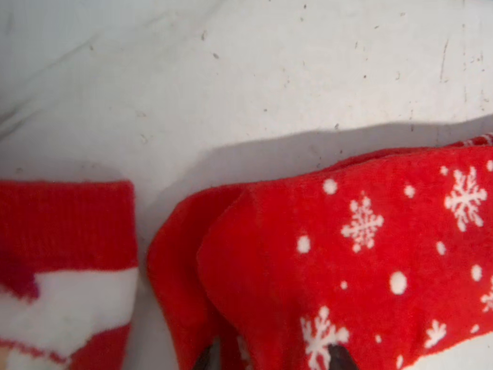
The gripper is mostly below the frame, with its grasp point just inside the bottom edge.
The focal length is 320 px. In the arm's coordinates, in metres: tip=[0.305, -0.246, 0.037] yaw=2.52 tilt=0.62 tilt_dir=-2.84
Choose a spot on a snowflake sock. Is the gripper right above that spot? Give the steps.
Snowflake sock: at (392, 254)
Where the gripper would land: (280, 363)
Offset right in the picture ≈ 0.037 m
Offset up in the picture ≈ 0.029 m
Picture right, in the arm's axes = (cos(yaw), sin(yaw)) = (cos(2.52), sin(2.52)) = (-0.813, 0.582)
Picture up, in the arm's axes = (-sin(yaw), cos(yaw)) = (-0.582, -0.813)
Move = offset right × picture right + offset up × picture up = 0.037 × (-0.813, 0.582) + 0.029 × (-0.582, -0.813) = (-0.047, -0.002) m
New position = tip + move = (0.305, -0.246) + (-0.047, -0.002) = (0.258, -0.248) m
Distance to move = √((-0.047)² + (-0.002)²) = 0.047 m
Lined up (within 0.02 m)? 0.047 ≥ 0.02, so no
